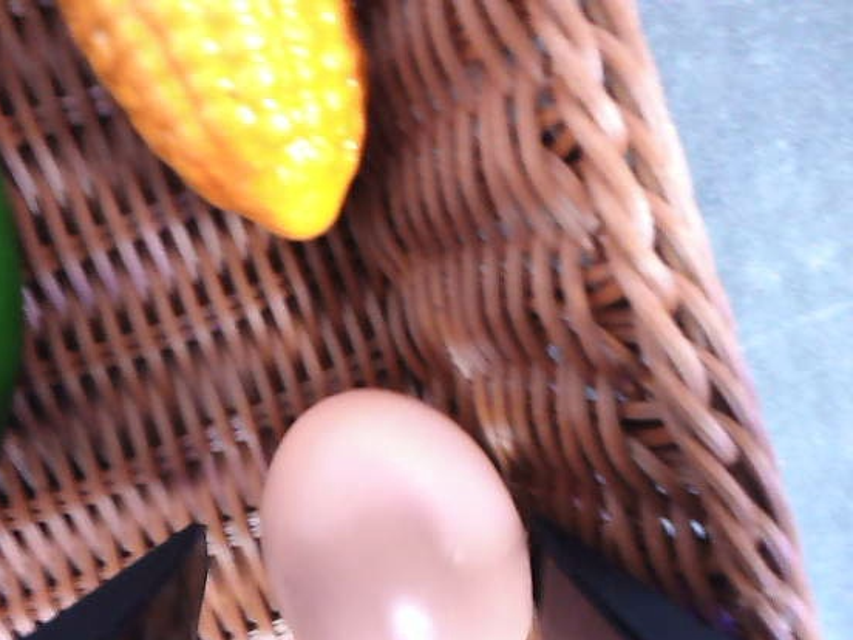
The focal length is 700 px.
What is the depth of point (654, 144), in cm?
9.1
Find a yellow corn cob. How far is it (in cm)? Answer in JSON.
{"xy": [243, 91], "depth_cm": 9.9}
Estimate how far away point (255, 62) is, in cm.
9.8
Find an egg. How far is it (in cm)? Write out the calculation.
Position in the image: (397, 563)
Opposite edges: (285, 615), (508, 496)
Size in the image = √((508 - 285)² + (615 - 496)²) = 253 px
Physical size ≈ 4.1 cm
Depth = focal length × physical size / size in the image = 700 × 4.1 / 253 = 11.3 cm
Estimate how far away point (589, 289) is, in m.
0.10
